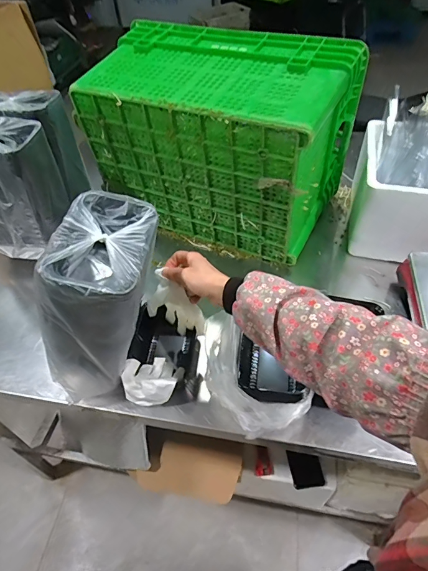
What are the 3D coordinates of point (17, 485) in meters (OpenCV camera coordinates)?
(-0.716, 0.730, 1.358)

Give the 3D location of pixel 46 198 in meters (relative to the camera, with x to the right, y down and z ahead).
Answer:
(-0.360, -0.186, 0.798)

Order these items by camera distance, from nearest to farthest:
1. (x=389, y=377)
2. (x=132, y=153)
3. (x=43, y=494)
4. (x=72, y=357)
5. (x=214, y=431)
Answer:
(x=389, y=377) < (x=72, y=357) < (x=214, y=431) < (x=132, y=153) < (x=43, y=494)

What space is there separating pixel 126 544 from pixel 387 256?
118.0 cm

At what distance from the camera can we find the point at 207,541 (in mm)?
1202

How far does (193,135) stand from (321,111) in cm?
24.0

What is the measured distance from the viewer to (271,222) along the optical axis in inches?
32.28

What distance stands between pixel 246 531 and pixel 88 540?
51.9cm

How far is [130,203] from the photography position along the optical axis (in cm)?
57.4

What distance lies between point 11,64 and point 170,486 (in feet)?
4.11

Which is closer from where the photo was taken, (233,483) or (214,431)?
(214,431)

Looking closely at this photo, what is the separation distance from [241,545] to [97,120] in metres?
1.30

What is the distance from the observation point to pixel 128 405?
681 millimetres

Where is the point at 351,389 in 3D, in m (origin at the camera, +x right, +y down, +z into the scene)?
(0.133, 0.100, 0.361)

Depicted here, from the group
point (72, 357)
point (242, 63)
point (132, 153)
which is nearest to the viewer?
point (72, 357)

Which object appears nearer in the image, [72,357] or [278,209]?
[72,357]

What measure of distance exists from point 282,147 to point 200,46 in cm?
34.7

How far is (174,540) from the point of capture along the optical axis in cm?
119.5

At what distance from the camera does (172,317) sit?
2.333 feet

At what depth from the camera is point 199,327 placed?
670 millimetres

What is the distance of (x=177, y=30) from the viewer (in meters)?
0.87

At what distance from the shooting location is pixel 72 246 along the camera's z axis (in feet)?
1.62

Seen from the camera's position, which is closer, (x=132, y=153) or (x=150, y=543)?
(x=132, y=153)
